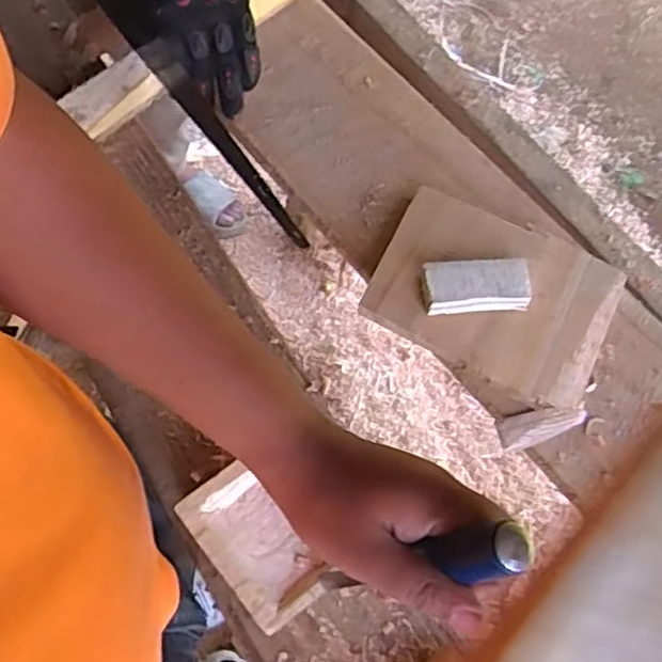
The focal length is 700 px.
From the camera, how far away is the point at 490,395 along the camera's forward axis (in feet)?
1.969

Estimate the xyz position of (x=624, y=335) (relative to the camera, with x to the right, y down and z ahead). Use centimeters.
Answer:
(26.2, 0.4, 62.6)

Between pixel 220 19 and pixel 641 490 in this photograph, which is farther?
pixel 220 19

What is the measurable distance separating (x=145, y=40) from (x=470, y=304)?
372 millimetres

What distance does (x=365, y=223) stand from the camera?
2.132ft

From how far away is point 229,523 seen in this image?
1.658 ft

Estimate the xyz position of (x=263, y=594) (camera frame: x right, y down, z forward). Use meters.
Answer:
(-0.047, 0.184, 0.490)

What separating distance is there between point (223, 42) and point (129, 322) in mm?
406

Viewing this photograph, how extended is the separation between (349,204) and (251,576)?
34.3cm

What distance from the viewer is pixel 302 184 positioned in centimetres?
66.6

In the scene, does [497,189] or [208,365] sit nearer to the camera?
[208,365]

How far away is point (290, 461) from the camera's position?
1.131 ft

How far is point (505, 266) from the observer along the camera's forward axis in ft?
1.948

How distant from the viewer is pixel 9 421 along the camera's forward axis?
25.3cm

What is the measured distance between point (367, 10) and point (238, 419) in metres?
0.580

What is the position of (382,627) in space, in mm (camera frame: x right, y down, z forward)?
(39, 224, 530)

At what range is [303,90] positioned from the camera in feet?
2.331

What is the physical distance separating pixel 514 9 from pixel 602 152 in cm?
58.4

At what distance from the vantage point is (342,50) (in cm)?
71.3

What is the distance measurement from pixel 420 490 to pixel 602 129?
247.9 cm

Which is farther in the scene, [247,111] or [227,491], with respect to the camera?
[247,111]

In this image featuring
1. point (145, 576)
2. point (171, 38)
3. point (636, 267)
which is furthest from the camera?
point (636, 267)

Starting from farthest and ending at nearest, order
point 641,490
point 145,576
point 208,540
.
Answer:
point 208,540 > point 145,576 > point 641,490
